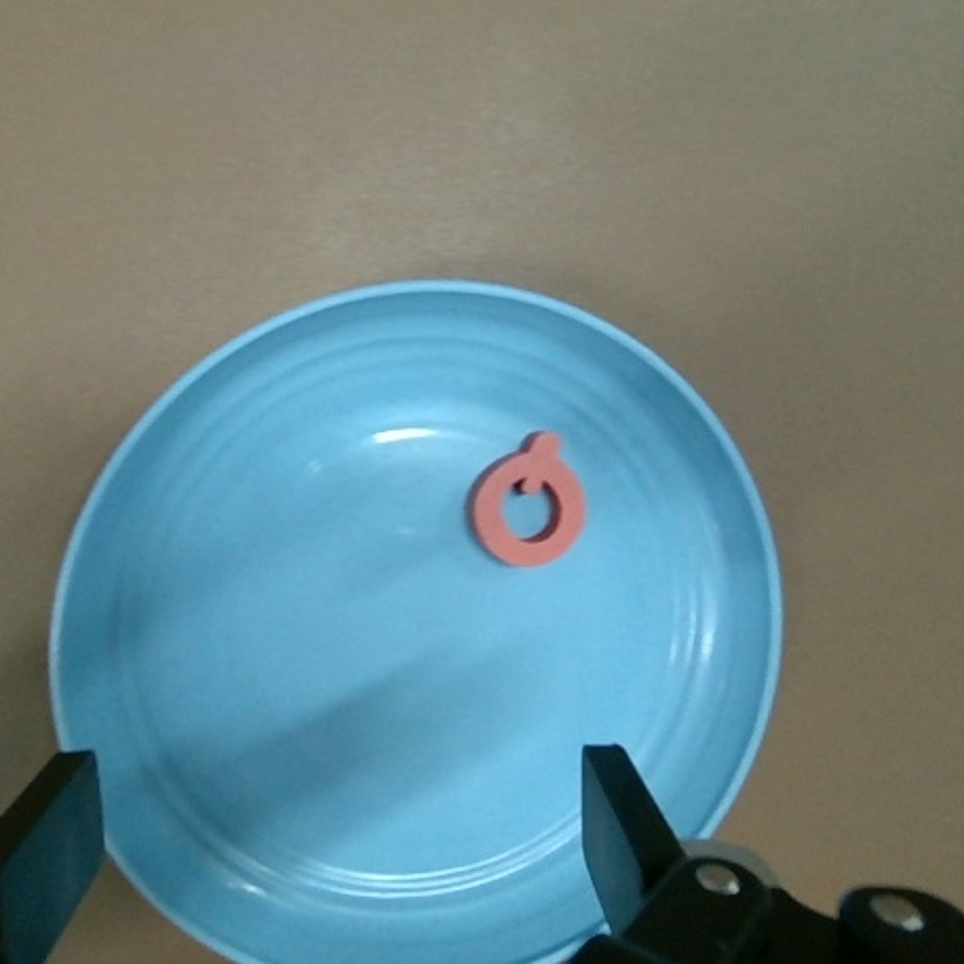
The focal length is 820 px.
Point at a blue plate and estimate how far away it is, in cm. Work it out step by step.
Pixel: (247, 794)
Opposite edges: (51, 623), (781, 623)
Apparent span = 781 − 51 = 730 px
True span ≈ 19.5 cm
Distance from the camera = focal length × true span ÷ apparent span = 820 × 19.5 ÷ 730 = 21.9 cm
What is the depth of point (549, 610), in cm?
24.1
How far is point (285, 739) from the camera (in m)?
0.234
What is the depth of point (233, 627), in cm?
22.9
